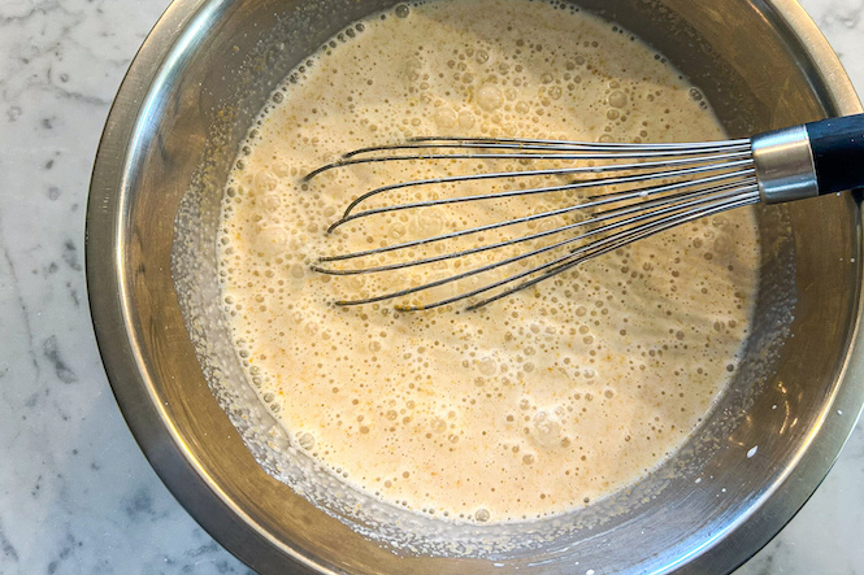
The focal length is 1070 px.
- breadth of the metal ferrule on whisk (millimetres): 23
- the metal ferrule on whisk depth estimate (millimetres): 346
